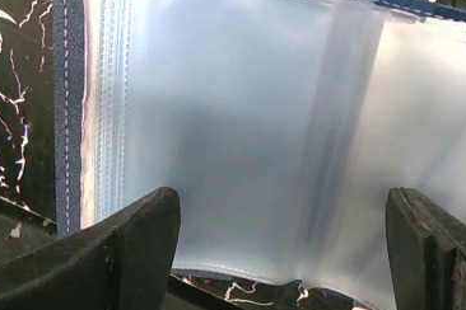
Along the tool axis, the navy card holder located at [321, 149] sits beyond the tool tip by 0.8 centimeters.
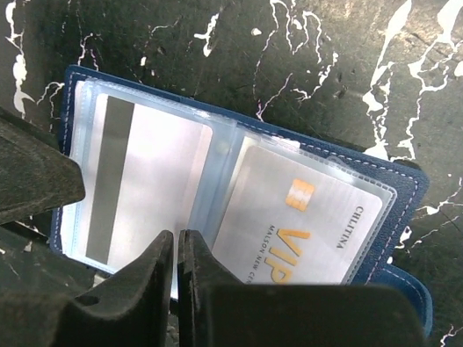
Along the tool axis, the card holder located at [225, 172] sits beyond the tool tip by 1.8 centimeters.
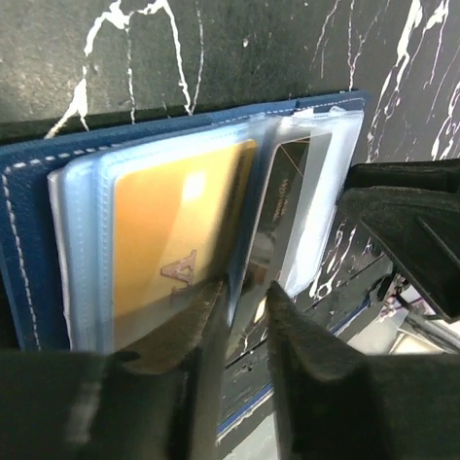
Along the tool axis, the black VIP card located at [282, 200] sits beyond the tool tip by 2.0 centimeters.
